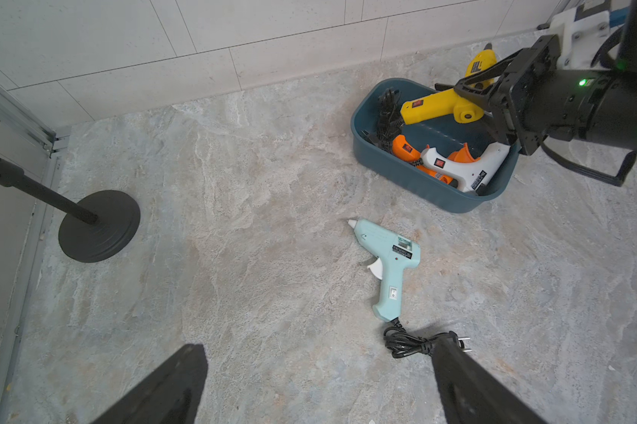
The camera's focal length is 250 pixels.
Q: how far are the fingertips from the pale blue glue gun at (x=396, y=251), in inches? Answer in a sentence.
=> Measured at the fingertips, my distance to the pale blue glue gun at (x=396, y=251) is 11 in.
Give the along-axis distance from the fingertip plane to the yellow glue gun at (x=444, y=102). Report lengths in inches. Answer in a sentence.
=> For the fingertips to be even with the yellow glue gun at (x=444, y=102), the arm must advance 13 in.
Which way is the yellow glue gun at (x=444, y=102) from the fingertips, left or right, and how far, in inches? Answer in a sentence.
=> The horizontal offset in the image from the tool tip to the yellow glue gun at (x=444, y=102) is 7 in to the right.
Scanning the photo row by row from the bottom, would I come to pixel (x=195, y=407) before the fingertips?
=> Yes.
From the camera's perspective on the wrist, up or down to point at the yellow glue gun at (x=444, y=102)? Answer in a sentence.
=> Going by the hand-eye camera, the hand must shift toward the yellow glue gun at (x=444, y=102) up.
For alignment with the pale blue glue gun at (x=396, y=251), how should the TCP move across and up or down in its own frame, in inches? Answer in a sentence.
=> Move the gripper 4 in to the right and 5 in down.
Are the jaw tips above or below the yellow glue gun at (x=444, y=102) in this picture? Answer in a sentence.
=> In the picture, the jaw tips are below the yellow glue gun at (x=444, y=102).
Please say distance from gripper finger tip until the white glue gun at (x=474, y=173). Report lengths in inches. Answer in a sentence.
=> The straight-line distance between the gripper tips and the white glue gun at (x=474, y=173) is 15 in.
